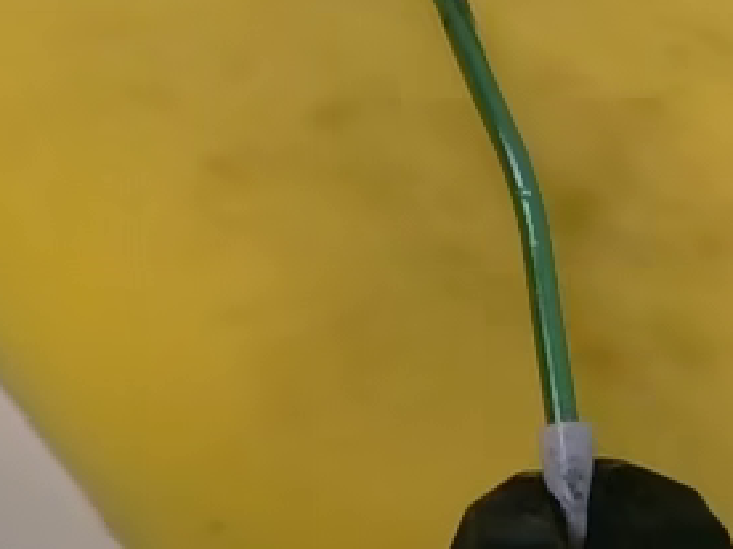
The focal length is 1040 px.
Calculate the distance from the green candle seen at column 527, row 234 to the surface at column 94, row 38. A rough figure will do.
approx. 56 millimeters
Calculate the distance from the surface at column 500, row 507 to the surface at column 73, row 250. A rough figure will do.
approx. 58 millimeters
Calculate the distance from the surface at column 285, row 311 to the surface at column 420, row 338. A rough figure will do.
approx. 15 millimeters
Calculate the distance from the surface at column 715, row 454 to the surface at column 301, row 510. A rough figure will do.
approx. 45 millimeters
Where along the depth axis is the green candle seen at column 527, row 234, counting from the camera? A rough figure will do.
approx. 111 millimeters
